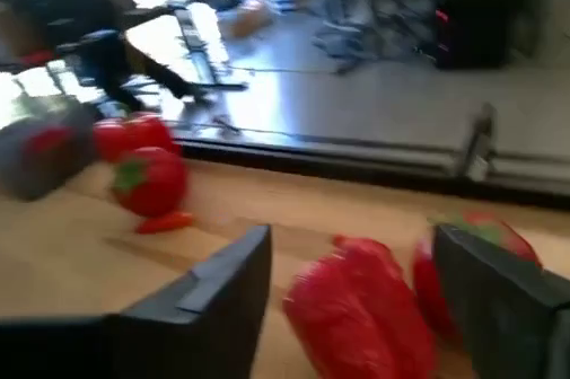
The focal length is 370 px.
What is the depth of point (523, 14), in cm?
245.9
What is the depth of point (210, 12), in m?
4.379
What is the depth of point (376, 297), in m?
0.178
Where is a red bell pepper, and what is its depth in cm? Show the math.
Pixel: (352, 313)
Opposite edges: (303, 348), (414, 291)
Size in the image = sqrt((414 - 303)^2 + (348 - 291)^2) = 125 px
True size: about 6.1 cm
Depth = focal length * true size / size in the image = 370 * 6.1 / 125 = 18.1 cm
